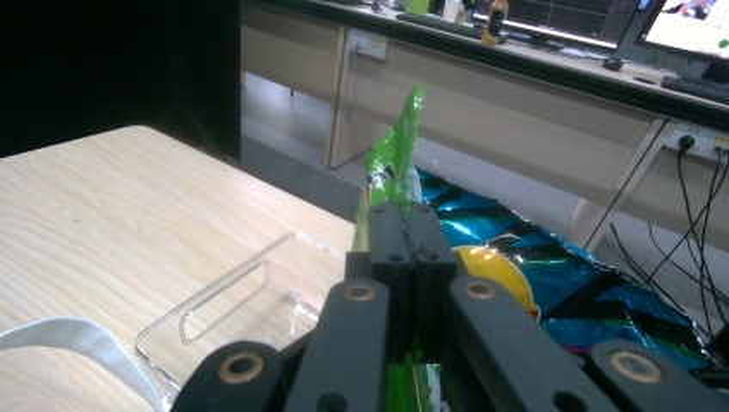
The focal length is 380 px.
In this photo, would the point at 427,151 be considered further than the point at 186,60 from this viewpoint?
Yes

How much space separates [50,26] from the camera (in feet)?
3.29

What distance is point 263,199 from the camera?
50.4 centimetres

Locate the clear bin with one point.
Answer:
(227, 309)

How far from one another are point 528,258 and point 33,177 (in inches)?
22.38

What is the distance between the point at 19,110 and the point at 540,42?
5.738 ft

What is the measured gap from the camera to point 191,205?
469 mm

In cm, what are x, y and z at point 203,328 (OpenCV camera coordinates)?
(-14.2, 10.8, 32.9)

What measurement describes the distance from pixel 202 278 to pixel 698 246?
1440mm

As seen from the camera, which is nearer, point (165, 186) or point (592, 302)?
point (592, 302)

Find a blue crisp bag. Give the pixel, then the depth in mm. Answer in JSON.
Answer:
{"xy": [557, 275], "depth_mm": 167}

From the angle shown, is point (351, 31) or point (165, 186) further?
point (351, 31)

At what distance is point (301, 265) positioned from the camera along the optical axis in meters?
0.41

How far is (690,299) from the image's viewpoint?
1479 mm

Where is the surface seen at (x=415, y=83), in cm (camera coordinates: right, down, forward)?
(20.1, -48.6, 146.6)

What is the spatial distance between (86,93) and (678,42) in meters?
1.96

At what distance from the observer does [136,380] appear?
233 millimetres

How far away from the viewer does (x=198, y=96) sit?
1433 mm

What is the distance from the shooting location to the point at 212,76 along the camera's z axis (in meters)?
1.36
